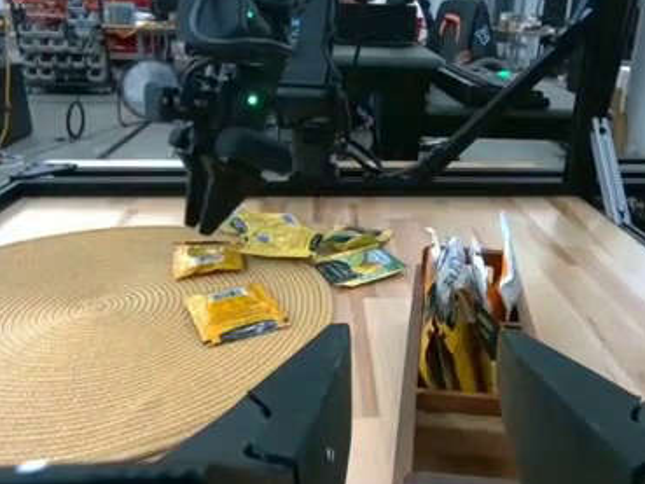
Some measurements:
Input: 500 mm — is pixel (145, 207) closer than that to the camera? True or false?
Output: False
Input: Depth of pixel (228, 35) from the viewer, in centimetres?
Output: 46.0 cm.
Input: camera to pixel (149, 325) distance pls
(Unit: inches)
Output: Depth: 17.7 in.
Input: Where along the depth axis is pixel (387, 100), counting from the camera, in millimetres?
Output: About 988 mm from the camera.
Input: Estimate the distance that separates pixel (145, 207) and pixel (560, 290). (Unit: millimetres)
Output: It's about 467 mm.
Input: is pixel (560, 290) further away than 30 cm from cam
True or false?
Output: True
